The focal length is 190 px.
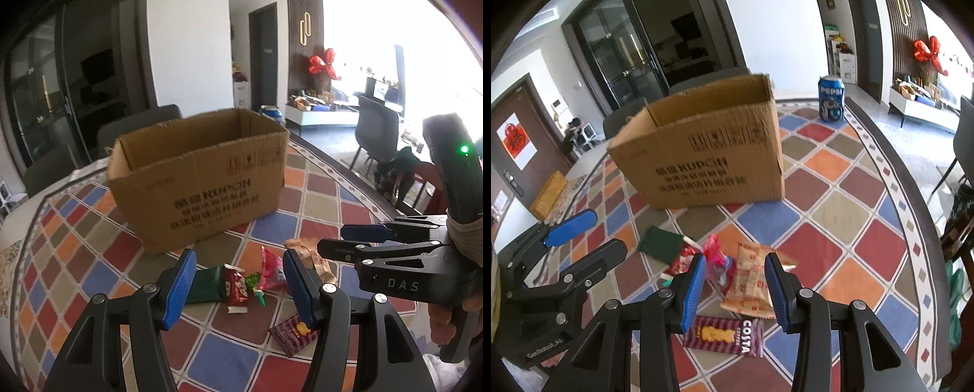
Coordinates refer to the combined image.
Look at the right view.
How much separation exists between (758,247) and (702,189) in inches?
4.67

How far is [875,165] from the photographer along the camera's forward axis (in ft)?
0.85

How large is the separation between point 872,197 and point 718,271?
0.24 metres

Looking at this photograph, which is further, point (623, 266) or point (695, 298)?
point (623, 266)

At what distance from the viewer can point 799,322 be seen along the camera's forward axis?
6.4cm

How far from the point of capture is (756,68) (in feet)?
3.49

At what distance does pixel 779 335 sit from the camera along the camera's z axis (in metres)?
0.16

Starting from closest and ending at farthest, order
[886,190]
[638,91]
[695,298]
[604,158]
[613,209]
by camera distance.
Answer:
1. [695,298]
2. [886,190]
3. [613,209]
4. [604,158]
5. [638,91]

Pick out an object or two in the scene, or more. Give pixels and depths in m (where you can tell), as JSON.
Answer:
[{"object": "purple Costa biscuit packet", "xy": [727, 333], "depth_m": 0.167}, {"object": "tan cracker packet", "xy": [751, 280], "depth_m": 0.166}, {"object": "open cardboard box", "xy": [702, 157], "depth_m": 0.210}, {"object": "dark green packet", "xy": [661, 244], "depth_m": 0.263}, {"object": "pink packet", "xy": [714, 259], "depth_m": 0.195}, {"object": "yellow box", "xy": [548, 194]}]

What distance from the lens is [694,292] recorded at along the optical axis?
0.09 meters

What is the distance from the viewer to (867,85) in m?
2.00

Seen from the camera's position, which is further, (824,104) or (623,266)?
(824,104)

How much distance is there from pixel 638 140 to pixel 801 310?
230 mm

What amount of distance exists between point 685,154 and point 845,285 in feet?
0.79

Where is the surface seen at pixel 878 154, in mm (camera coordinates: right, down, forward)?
(278, -105, 274)

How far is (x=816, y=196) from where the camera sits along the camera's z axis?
256 mm

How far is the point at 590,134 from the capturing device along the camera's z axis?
156.1cm

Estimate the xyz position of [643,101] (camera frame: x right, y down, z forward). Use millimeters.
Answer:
(-470, -550, 764)
